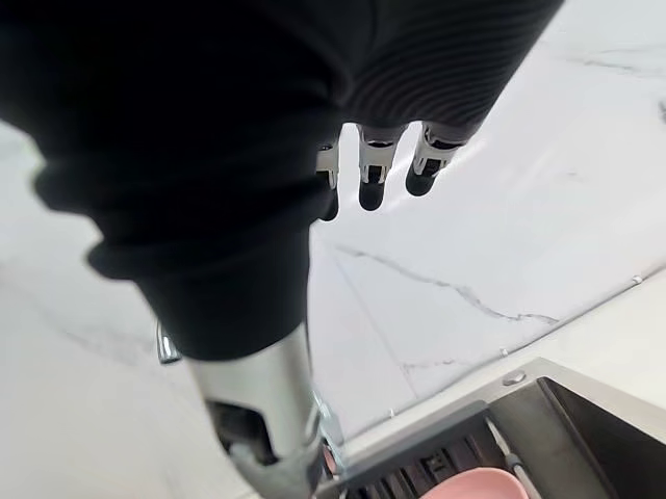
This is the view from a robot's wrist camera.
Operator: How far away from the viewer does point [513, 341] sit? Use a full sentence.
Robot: The depth of point [513, 341] is 19 inches.
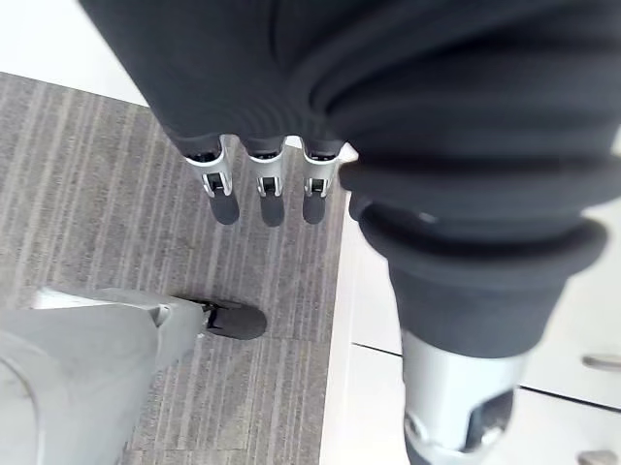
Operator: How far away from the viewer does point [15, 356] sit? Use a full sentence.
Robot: The depth of point [15, 356] is 4 inches.
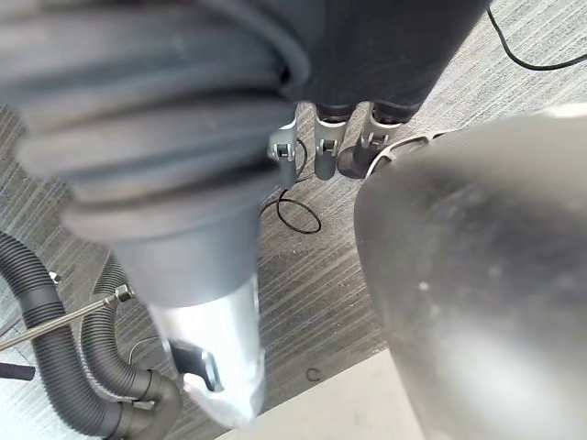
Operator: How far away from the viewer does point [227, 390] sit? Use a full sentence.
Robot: The depth of point [227, 390] is 3 inches.
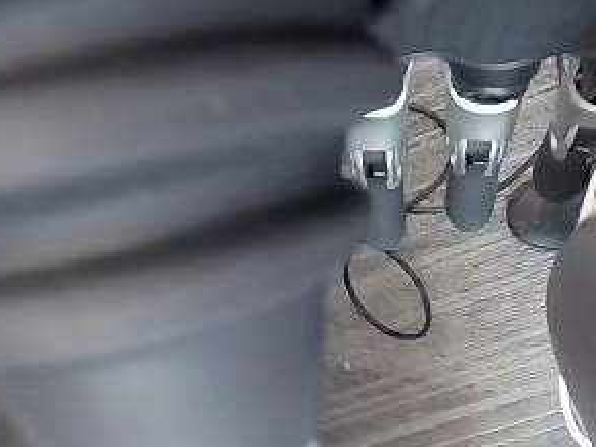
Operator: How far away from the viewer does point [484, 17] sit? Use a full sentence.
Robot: The depth of point [484, 17] is 3 inches.
